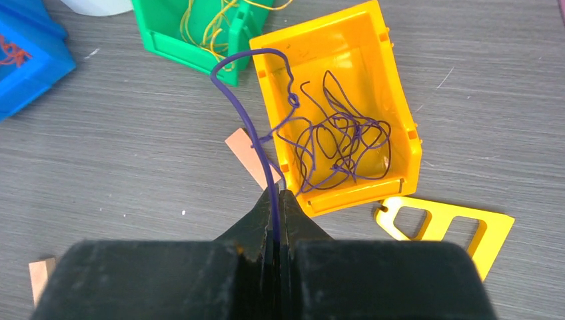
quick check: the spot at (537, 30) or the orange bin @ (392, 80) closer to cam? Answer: That's the orange bin @ (392, 80).
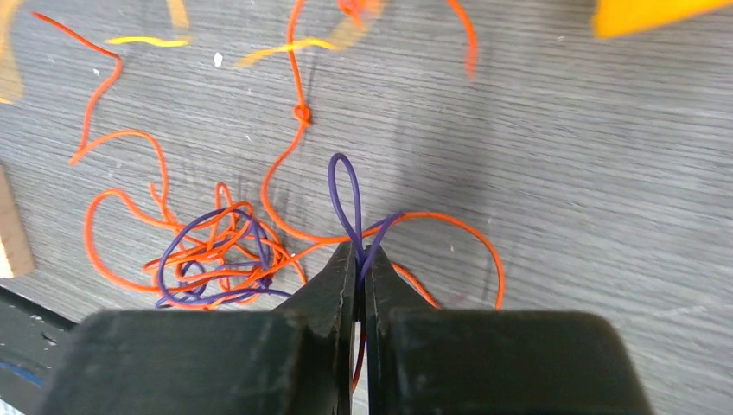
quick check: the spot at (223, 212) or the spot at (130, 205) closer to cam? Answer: That's the spot at (223, 212).
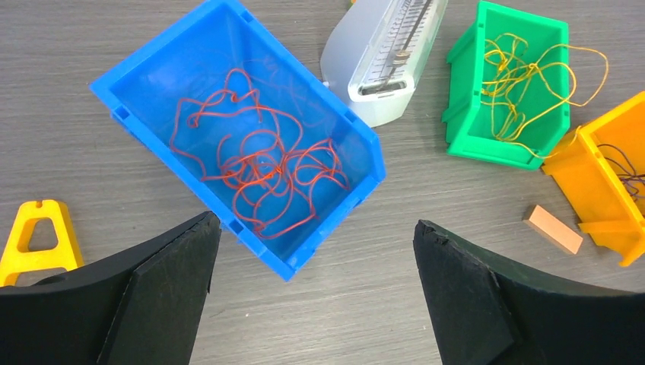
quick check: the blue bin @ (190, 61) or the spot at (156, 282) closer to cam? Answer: That's the spot at (156, 282).
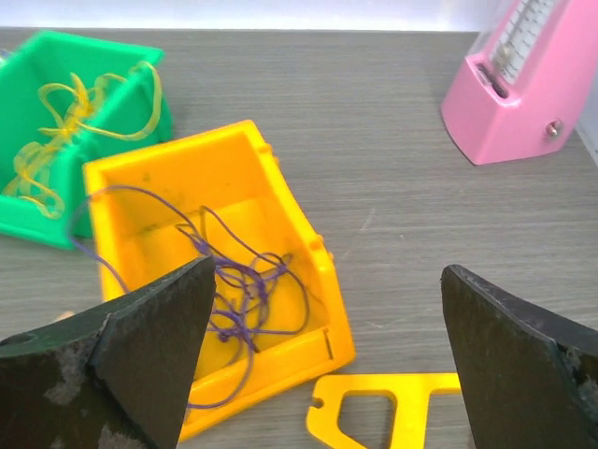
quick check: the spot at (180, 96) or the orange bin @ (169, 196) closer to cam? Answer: That's the orange bin @ (169, 196).
